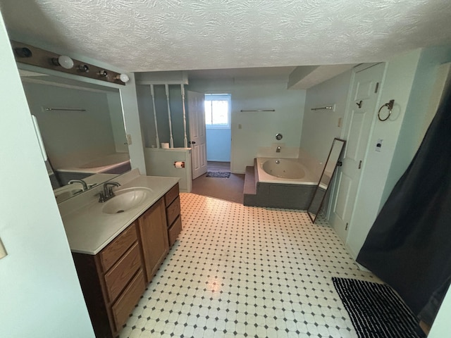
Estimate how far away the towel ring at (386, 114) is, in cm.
147.6
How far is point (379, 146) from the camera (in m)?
1.602
